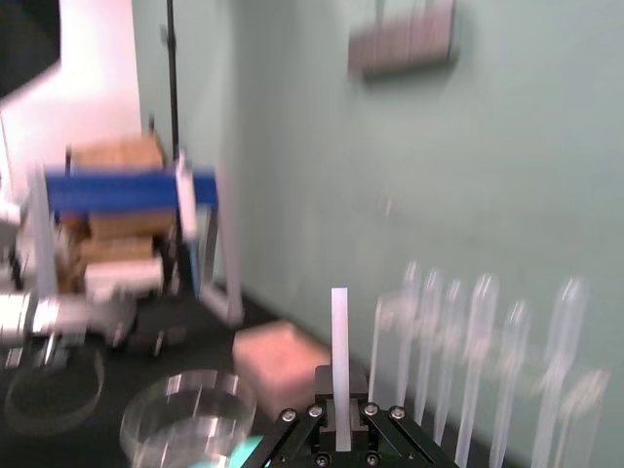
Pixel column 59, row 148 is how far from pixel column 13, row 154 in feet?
Around 0.8 ft
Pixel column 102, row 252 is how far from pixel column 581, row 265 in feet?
Around 5.7 ft
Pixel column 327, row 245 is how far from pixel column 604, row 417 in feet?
Around 2.2 ft
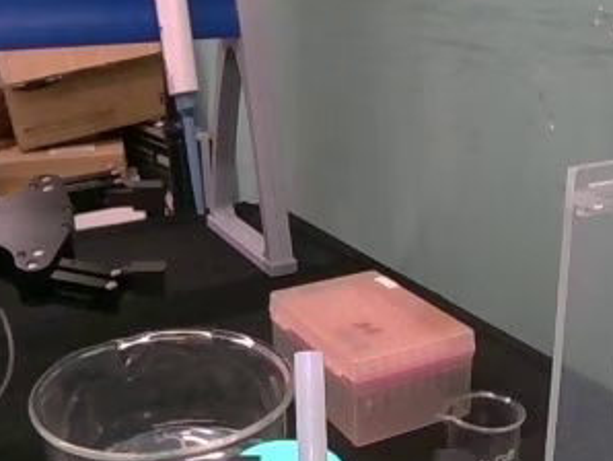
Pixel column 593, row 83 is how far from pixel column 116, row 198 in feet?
Around 1.8 ft
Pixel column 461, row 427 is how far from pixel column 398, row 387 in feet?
Around 0.2 ft
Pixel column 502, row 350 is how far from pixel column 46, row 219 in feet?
Around 1.0 ft
